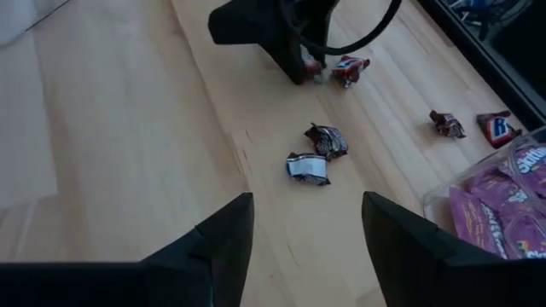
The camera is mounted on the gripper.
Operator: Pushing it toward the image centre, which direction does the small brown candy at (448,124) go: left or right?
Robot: left
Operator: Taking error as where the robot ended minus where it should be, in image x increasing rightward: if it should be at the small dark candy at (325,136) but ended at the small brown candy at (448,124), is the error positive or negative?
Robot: positive
